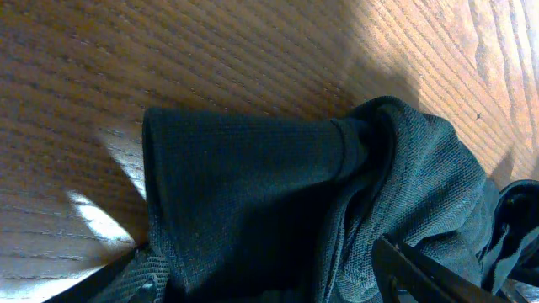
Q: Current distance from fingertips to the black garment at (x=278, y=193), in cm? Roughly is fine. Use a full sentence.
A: The black garment lies roughly 2cm from the fingertips.
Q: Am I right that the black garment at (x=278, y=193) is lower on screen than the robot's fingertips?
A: No.
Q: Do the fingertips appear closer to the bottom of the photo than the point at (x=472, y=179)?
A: Yes.
